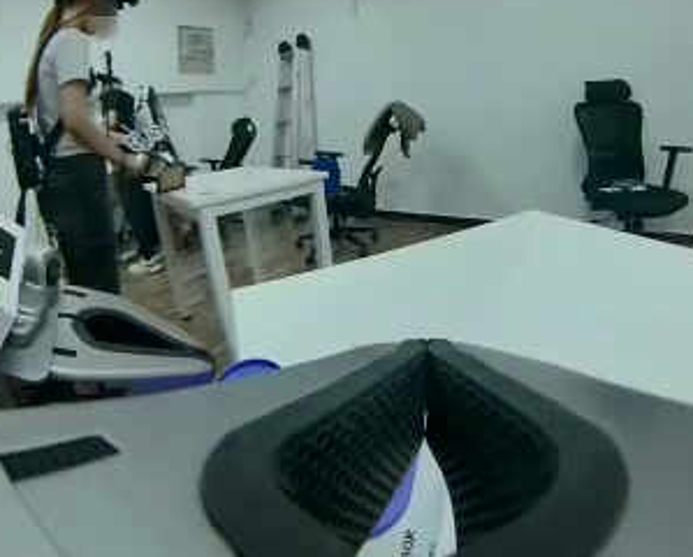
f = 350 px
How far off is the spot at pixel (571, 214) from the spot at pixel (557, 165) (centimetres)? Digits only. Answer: 38.8
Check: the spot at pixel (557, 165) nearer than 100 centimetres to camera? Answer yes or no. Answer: no
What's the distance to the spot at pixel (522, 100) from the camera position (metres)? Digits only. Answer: 2.062
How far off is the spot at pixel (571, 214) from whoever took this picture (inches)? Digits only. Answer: 87.0
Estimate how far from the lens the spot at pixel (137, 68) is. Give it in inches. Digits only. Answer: 116.6
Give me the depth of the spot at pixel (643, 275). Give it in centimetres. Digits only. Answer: 38.7
